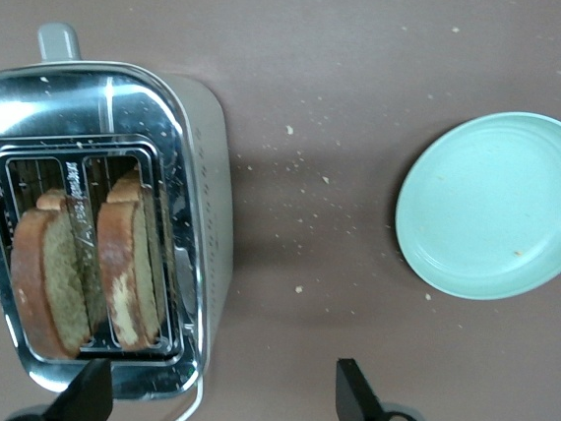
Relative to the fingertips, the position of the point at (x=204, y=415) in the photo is lower.
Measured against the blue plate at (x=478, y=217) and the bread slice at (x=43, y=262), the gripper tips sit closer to the bread slice.
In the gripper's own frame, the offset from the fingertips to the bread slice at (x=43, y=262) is 11 cm left, 3 cm up and 6 cm forward.
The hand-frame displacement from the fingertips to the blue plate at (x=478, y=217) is 26 cm right, 5 cm up and 25 cm forward.
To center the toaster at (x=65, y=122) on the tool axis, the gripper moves 10 cm left and 12 cm up.
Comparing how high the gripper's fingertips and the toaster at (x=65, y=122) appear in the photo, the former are lower.
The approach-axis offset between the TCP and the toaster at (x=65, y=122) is 8 cm.
